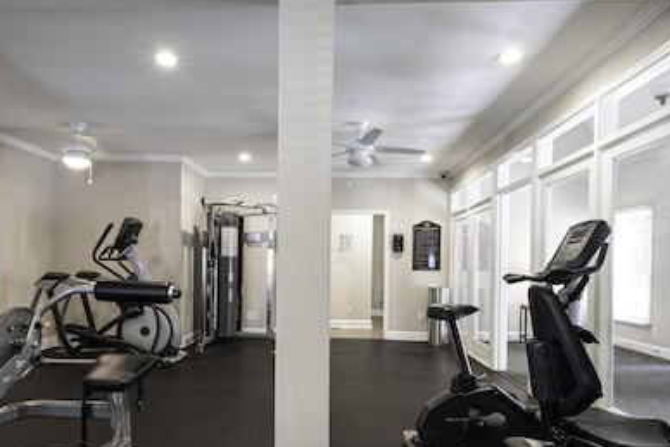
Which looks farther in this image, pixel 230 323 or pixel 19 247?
pixel 230 323

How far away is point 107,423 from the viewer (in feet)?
9.79

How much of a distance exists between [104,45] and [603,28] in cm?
332

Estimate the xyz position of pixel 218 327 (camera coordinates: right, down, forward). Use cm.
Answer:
(-177, 159, 635)

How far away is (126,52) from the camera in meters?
3.23

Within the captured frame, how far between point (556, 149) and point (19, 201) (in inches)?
233

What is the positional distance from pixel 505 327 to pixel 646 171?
2.27m

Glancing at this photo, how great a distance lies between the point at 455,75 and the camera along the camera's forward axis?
3642 millimetres

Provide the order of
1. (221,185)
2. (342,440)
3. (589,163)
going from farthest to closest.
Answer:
(221,185), (589,163), (342,440)

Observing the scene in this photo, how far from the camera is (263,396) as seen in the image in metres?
3.71

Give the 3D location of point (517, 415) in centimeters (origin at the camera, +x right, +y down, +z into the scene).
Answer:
(104, 111, 242)

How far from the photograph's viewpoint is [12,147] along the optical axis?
5.12 metres

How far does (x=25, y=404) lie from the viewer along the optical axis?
219cm

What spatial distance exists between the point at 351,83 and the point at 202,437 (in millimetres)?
2978

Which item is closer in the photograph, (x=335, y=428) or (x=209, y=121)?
(x=335, y=428)

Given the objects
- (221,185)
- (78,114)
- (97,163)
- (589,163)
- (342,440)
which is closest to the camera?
(342,440)

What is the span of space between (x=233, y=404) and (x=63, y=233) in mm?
3937

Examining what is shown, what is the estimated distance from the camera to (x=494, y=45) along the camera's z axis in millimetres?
3181

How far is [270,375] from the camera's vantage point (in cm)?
441

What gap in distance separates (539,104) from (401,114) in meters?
1.25

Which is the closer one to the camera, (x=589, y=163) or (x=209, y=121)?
(x=589, y=163)

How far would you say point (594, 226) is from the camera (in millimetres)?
1873

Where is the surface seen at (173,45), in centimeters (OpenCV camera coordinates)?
(-114, -122, 314)
